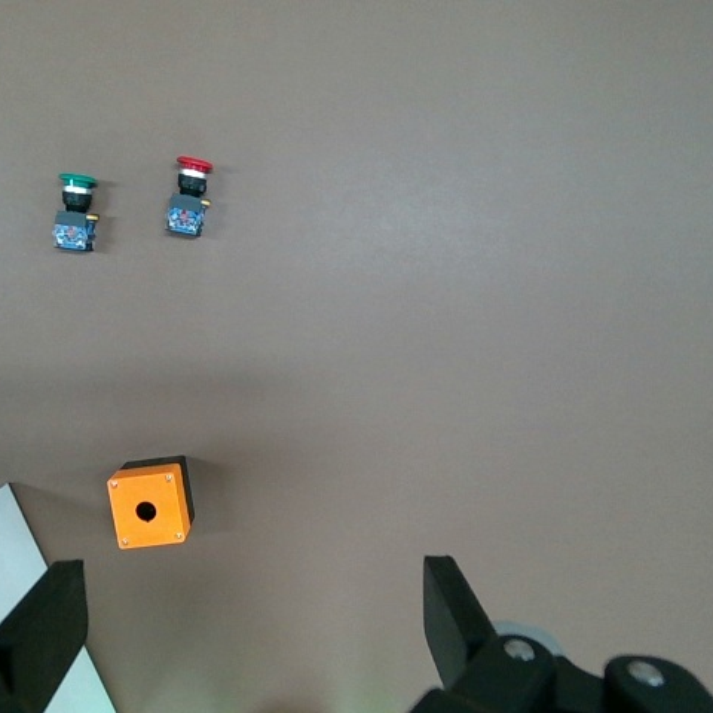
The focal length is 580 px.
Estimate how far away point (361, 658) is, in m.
0.693
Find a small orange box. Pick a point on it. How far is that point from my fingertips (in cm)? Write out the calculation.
Where the fingertips would meet: at (255, 568), depth: about 16.4 cm
Small orange box: at (152, 505), depth: about 61.6 cm
Forward = object depth - fingertip depth = 61.6 - 16.4 = 45.2 cm
Right of the fingertips: about -14.0 cm
Down from the fingertips: about 9.8 cm
Total distance = sqrt(forward^2 + right^2 + down^2) = sqrt(45.2^2 + (-14.0)^2 + 9.8^2) = 48.3 cm
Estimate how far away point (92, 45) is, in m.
0.601
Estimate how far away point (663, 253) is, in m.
0.621
